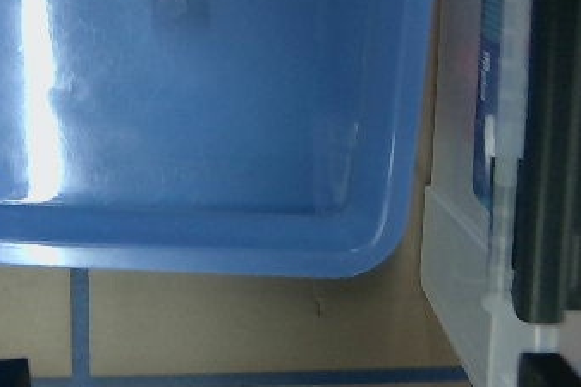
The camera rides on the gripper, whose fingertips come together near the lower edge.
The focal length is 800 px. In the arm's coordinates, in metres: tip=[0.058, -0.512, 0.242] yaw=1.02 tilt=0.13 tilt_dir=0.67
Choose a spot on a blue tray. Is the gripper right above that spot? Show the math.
Blue tray: at (215, 122)
Going straight down, the gripper lands at: (174, 123)
Gap right in the image ≈ 0.022 m
Gap up in the image ≈ -0.001 m
Image right, in the arm's axes = (cos(yaw), sin(yaw)) = (cos(1.02), sin(1.02)) = (0.523, 0.852)
Image up, in the arm's axes = (-sin(yaw), cos(yaw)) = (-0.852, 0.523)
Move = gap right * image right + gap up * image up = 0.022 * (0.523, 0.852) + (-0.001) * (-0.852, 0.523) = (0.012, 0.018) m
Goal = tip + move = (0.058, -0.512) + (0.012, 0.018) = (0.070, -0.494) m
Length of the move = sqrt(0.012^2 + 0.018^2) = 0.022 m
Lined up (within 0.02 m)? 0.022 >= 0.02, so no
